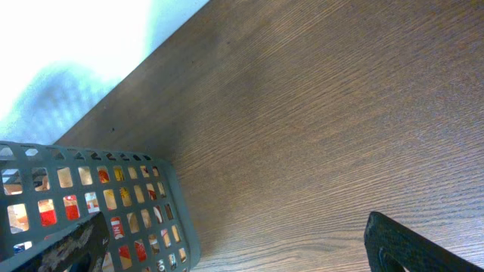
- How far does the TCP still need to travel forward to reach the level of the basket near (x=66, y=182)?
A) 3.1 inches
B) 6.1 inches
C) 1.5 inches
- B)
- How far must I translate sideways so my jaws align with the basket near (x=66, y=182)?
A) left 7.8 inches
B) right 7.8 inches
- A)
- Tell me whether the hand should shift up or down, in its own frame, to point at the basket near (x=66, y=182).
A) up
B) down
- B)
